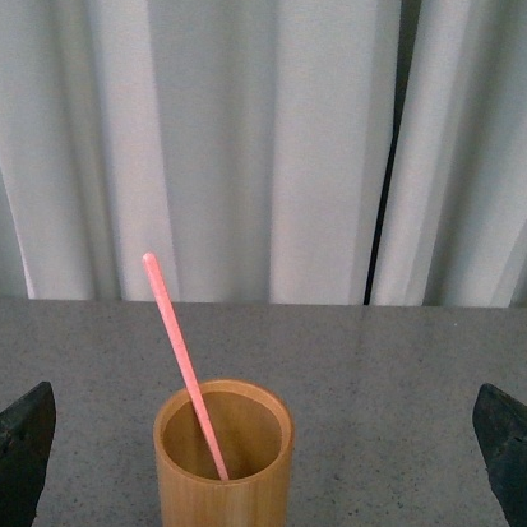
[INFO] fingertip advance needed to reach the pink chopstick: 18.8 centimeters
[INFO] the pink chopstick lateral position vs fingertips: Left 4.5 centimeters
